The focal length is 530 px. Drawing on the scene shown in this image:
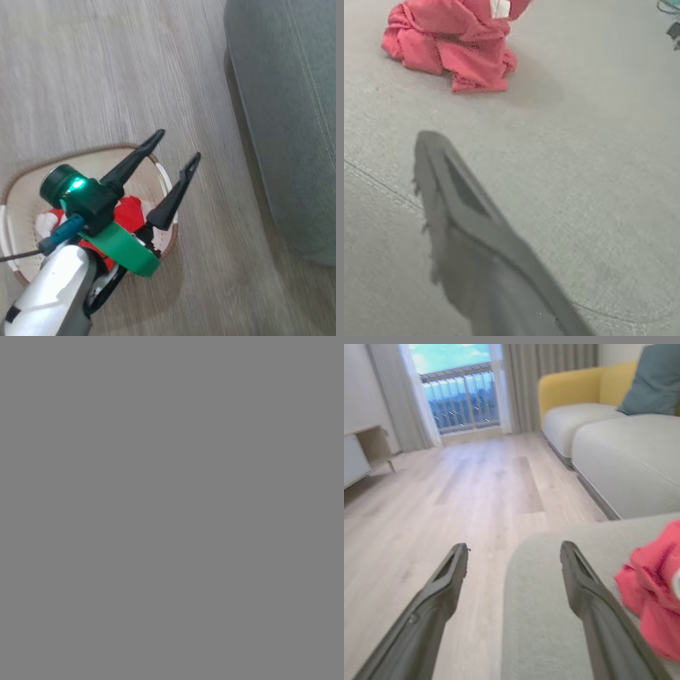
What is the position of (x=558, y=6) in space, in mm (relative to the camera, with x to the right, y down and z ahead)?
(80, -274, 945)

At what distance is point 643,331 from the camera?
407mm

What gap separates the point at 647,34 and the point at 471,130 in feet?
1.924

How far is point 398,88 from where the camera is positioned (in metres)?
0.484

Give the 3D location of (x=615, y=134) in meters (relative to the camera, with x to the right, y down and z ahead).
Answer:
(0.092, -0.033, 0.555)

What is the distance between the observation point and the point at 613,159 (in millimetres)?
513

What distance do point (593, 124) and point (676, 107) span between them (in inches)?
6.88

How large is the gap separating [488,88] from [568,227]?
169mm

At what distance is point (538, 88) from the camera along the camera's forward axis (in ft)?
1.902

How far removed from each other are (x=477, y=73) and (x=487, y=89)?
1.9 centimetres

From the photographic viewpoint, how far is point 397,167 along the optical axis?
16.49 inches

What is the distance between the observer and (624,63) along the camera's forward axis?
763 millimetres

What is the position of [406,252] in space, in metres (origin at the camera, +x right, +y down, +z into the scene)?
(-0.076, 0.064, 0.401)

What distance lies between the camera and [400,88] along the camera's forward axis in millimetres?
485

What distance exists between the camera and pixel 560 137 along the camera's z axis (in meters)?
0.511

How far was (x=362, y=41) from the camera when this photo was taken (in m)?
0.549
